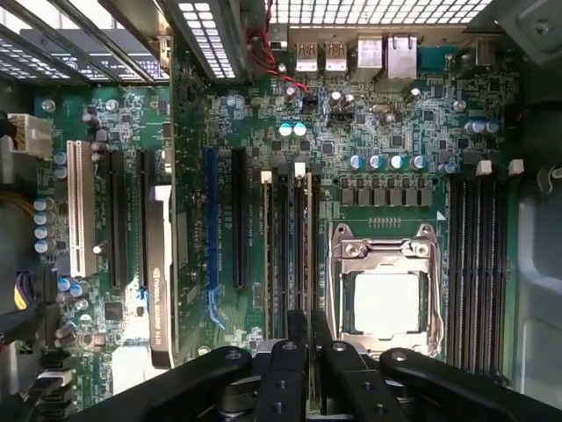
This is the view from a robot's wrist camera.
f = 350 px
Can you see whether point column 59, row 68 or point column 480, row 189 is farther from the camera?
point column 480, row 189

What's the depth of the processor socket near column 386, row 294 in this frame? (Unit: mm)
226 millimeters

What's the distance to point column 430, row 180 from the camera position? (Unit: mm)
229 millimeters

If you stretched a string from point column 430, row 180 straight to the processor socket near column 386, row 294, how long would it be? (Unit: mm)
81 millimeters

